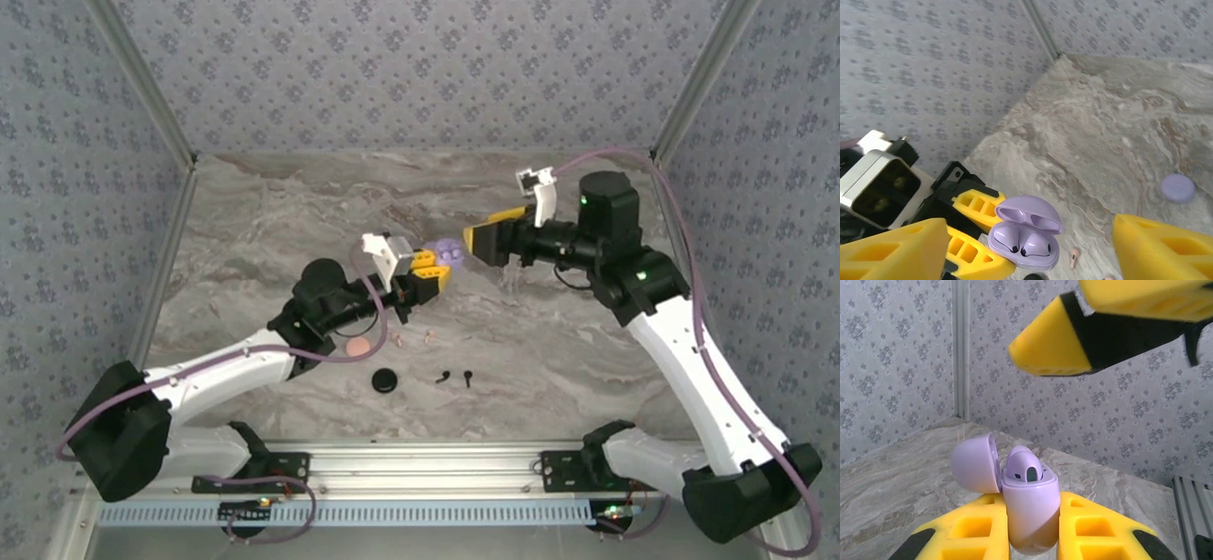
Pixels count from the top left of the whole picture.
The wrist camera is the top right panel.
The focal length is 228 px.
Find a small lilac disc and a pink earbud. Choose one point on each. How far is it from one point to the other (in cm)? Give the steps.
Small lilac disc: at (1178, 188), depth ~ 37.1 cm
Pink earbud: at (1074, 255), depth ~ 39.9 cm
Gap in the image plane ~ 20.7 cm
Depth gap = 39.9 - 37.1 = 2.8 cm
Total distance = sqrt(gap in the image plane**2 + depth gap**2) = sqrt(20.7**2 + 2.8**2) = 20.9 cm
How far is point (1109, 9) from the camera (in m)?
0.600
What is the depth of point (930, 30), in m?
0.652
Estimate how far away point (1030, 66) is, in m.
0.889
